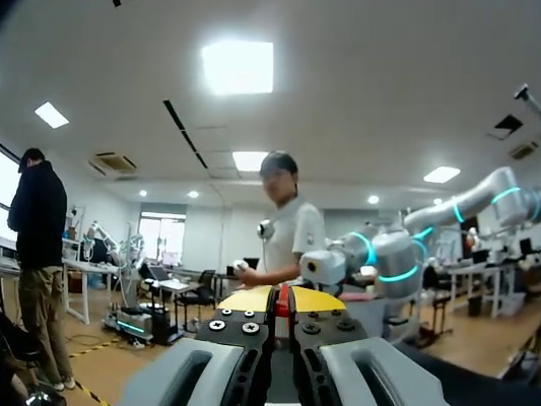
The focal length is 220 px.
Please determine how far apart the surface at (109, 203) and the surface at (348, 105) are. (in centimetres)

Somewhere around 538.8 centimetres.

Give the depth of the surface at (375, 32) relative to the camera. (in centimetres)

Estimated at 111.7 centimetres.

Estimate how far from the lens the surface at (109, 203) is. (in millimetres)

I'd say 4202 millimetres.

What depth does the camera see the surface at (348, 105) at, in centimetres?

199.6 centimetres from the camera.

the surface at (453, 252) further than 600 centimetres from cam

no

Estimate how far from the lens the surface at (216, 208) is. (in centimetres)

Looks like 497.3 centimetres.

